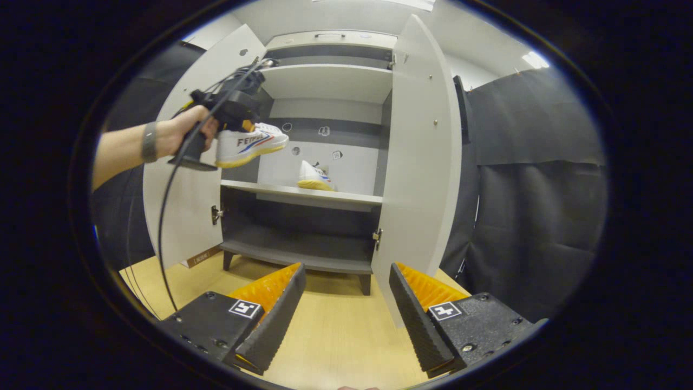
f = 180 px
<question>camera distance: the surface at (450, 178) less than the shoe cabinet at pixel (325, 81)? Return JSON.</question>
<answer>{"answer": true}</answer>
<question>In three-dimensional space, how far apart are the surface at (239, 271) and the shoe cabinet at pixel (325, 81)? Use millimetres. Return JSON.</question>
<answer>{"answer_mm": 810}</answer>
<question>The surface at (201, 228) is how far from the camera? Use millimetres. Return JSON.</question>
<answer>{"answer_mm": 329}</answer>
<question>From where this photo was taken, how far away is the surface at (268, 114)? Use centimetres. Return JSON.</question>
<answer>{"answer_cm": 62.3}</answer>
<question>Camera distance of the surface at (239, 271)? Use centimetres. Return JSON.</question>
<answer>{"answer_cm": 45.0}</answer>
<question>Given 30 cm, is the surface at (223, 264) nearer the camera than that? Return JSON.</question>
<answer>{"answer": false}</answer>
